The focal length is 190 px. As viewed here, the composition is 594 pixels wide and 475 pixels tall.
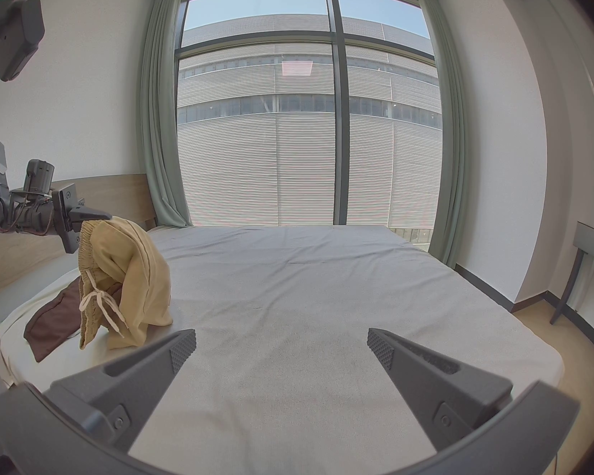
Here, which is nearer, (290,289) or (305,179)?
(290,289)

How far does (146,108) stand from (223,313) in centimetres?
168.2

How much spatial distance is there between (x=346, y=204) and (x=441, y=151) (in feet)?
3.413

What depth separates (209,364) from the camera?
326 millimetres

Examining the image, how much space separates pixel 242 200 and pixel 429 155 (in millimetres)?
1671

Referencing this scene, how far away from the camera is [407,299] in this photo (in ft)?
1.803

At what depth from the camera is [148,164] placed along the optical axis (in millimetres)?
1142

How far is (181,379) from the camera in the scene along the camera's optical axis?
276mm

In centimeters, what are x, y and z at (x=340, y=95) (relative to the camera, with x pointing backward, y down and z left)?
(-121.6, -108.7, -35.1)

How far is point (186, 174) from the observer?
136.9 cm

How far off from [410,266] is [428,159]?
3.878 ft

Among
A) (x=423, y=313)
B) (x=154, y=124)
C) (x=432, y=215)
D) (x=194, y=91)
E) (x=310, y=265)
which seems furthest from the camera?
(x=432, y=215)

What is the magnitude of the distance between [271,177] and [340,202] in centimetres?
58.9

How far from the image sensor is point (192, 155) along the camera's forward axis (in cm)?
133.5

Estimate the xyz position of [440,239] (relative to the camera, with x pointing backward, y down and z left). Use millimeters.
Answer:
(-1425, 18, -1266)

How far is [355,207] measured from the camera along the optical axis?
58.30 inches

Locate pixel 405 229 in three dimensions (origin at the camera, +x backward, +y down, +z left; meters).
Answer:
(-1.553, -0.074, -0.974)

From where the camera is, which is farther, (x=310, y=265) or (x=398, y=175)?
(x=398, y=175)

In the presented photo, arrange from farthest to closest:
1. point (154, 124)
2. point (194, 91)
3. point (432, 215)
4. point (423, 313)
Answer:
point (432, 215)
point (194, 91)
point (154, 124)
point (423, 313)

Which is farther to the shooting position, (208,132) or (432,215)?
(432,215)

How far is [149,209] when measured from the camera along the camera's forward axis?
1.282 meters

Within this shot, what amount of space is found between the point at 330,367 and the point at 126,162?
1801 mm

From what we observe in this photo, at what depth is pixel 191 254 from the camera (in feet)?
2.863
